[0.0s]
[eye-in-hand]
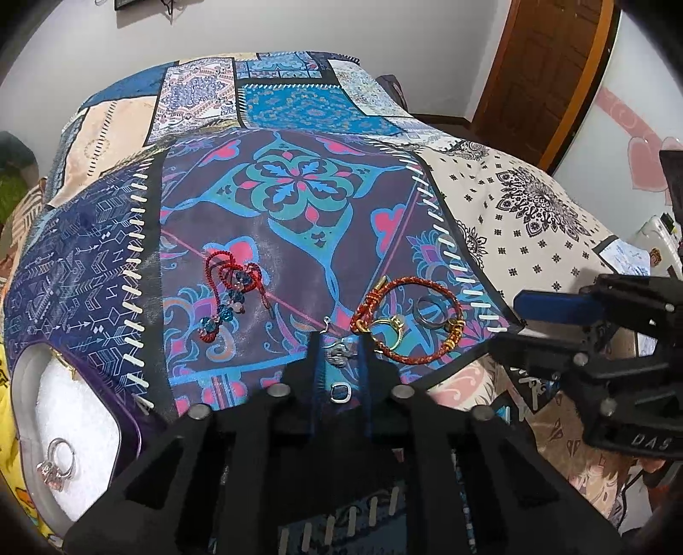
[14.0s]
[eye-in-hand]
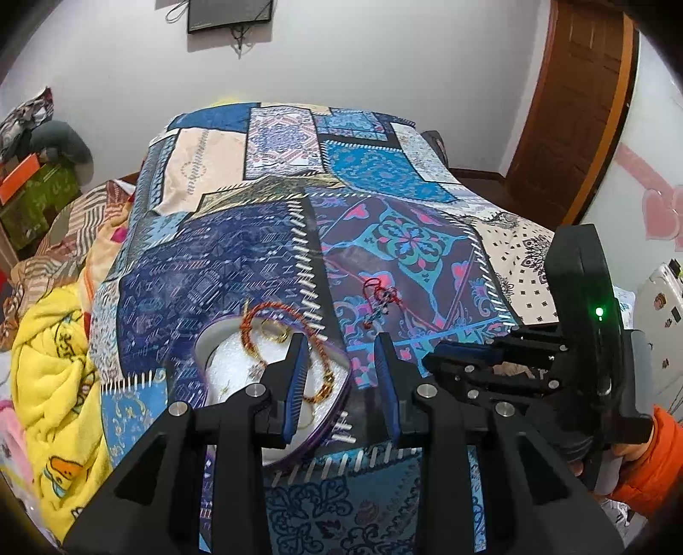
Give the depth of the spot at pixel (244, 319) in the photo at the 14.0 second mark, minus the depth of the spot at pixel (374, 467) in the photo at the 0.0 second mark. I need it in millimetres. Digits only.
65
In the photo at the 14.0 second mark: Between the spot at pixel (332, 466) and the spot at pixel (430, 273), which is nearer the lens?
spot at pixel (332, 466)
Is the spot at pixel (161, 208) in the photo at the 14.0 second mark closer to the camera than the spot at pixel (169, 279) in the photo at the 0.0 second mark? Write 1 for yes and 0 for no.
0
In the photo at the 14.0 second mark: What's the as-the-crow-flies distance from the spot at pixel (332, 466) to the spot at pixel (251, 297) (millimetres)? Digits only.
142
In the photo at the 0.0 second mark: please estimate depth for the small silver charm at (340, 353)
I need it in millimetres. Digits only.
124
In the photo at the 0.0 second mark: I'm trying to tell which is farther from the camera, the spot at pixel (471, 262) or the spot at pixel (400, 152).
spot at pixel (400, 152)
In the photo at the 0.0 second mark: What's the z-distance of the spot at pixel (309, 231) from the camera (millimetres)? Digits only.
143
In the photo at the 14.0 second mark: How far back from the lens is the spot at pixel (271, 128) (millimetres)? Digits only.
560
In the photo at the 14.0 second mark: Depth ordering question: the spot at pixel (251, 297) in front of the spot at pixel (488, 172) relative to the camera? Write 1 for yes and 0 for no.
1
